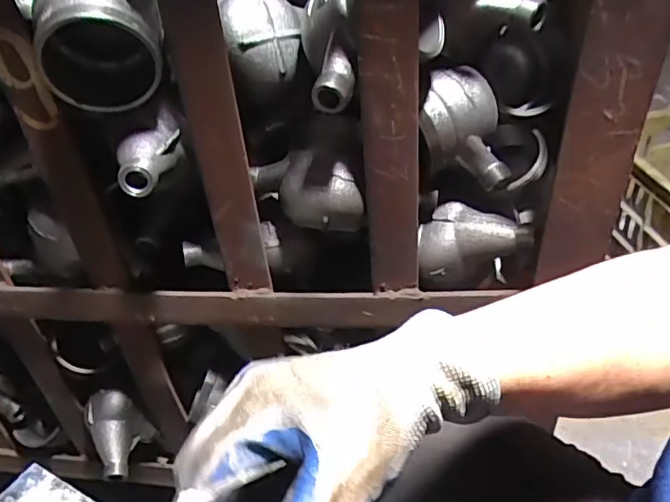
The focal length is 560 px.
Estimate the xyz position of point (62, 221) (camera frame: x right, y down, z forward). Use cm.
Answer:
(-23.9, -2.6, 49.0)

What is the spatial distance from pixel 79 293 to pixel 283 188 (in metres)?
0.231

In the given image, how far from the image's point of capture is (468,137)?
0.441 m

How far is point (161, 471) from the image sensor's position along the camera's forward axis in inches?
29.29

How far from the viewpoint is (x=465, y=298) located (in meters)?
0.486

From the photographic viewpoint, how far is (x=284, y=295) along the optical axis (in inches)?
19.68

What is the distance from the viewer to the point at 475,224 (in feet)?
1.514

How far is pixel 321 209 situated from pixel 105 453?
0.407 m

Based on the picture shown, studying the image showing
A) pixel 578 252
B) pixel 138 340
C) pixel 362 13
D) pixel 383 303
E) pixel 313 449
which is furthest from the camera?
pixel 138 340

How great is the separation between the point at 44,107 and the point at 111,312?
8.10 inches

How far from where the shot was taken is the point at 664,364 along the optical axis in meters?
0.301

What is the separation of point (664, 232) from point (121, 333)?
841 millimetres

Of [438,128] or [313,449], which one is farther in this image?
[438,128]

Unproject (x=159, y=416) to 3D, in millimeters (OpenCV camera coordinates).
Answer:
(-209, 197, 666)

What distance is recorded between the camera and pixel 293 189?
0.440 metres

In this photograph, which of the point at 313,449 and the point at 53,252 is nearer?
the point at 313,449

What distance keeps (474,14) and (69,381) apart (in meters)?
0.571

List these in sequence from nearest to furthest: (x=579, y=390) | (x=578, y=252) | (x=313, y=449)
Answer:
(x=313, y=449) < (x=579, y=390) < (x=578, y=252)

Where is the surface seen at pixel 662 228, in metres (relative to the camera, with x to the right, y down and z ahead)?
(0.532, -0.037, 0.911)

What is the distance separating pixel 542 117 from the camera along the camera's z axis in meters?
0.486

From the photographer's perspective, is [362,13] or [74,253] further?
[74,253]

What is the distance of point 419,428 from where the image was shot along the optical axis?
0.241 m

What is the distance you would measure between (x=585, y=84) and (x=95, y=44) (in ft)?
1.076
